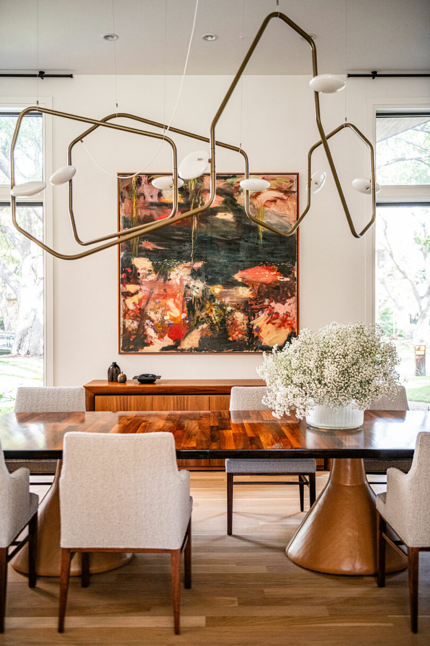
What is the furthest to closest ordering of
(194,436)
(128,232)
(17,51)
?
(17,51)
(194,436)
(128,232)

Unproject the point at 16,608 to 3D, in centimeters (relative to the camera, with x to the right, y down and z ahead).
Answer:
(-90, 130, 237)

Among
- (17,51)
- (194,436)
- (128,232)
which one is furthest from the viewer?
(17,51)

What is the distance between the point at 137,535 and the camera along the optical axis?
213cm

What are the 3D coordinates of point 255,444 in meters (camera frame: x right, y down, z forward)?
(0.19, 0.57, 2.43)

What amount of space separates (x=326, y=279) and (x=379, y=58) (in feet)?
6.89

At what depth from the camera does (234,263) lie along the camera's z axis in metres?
5.10

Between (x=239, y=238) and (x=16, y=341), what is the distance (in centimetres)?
246

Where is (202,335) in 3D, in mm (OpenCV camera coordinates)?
(-122, 125, 5094)

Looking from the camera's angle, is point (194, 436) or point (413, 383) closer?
point (194, 436)

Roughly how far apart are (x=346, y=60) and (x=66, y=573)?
4814 mm

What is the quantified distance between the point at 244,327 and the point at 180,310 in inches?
25.6

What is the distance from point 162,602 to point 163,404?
2229 mm

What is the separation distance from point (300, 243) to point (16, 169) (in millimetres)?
2871

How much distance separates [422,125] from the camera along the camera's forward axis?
17.3ft

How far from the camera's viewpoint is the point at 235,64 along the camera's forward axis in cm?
488

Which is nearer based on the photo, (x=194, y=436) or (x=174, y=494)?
(x=174, y=494)

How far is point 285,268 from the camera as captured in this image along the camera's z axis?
16.8 feet

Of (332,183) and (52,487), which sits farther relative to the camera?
(332,183)

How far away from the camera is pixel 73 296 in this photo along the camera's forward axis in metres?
5.12

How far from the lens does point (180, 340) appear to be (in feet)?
16.7

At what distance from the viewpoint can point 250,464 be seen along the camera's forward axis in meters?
3.17

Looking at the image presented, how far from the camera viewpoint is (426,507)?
84.7 inches
